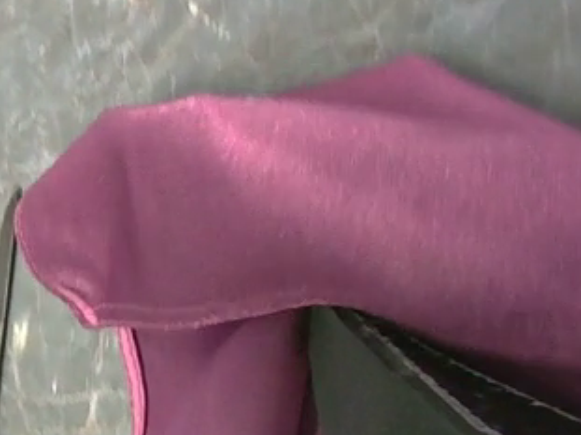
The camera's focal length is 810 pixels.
Seen from the camera, the spot at (x=363, y=112) lies at a depth of 148 millimetres.
For the spot at (x=81, y=308) versus the spot at (x=331, y=379), the deeper object is the spot at (x=81, y=308).
In the comparison between the spot at (x=557, y=398) and the spot at (x=141, y=10), the closer to the camera is the spot at (x=557, y=398).
Between the spot at (x=142, y=417) and the spot at (x=482, y=83), the lens is nearest to the spot at (x=482, y=83).
The Euclidean distance from the spot at (x=141, y=10) to the spot at (x=81, y=308) measures 95 millimetres.
The actual distance between the spot at (x=363, y=112) and the spot at (x=557, y=398) is close to 57 millimetres.
